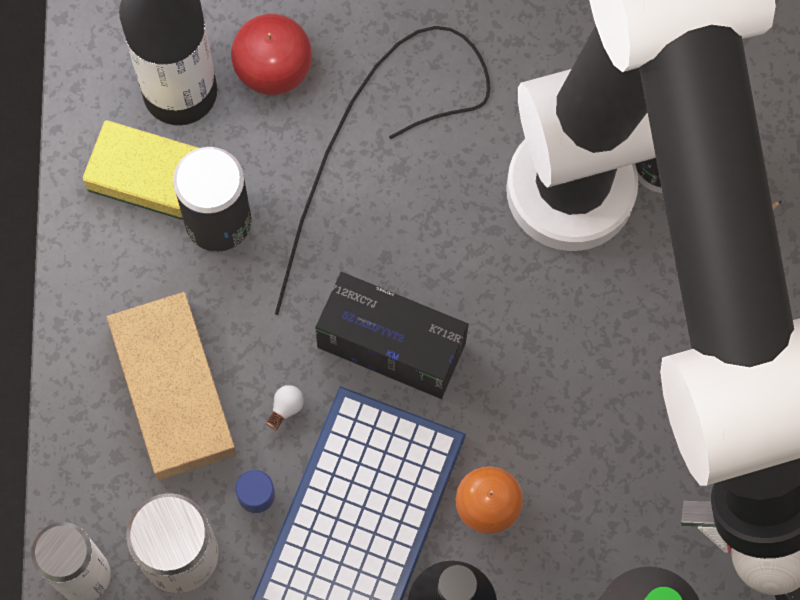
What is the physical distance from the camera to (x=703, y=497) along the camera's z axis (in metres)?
1.863

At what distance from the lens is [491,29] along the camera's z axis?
2005 mm

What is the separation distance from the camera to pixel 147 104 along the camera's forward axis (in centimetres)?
195.5

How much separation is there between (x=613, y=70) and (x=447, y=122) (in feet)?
1.612

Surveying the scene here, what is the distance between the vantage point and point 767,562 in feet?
4.977

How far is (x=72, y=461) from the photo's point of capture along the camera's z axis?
1.867 m

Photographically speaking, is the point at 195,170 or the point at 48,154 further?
the point at 48,154

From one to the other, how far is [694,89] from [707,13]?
5.2 centimetres

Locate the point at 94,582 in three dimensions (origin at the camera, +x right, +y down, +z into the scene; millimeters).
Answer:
(-276, 256, 1768)

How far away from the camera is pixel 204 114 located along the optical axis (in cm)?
196.9

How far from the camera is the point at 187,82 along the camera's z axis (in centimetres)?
187.8

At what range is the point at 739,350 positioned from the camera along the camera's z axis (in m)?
1.366

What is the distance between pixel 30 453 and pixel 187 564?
234 mm

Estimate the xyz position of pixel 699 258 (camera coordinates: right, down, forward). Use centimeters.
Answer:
(20.9, -2.9, 136.6)

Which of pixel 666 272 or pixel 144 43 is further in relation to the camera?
pixel 666 272

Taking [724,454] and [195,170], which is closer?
[724,454]

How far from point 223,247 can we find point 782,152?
569mm
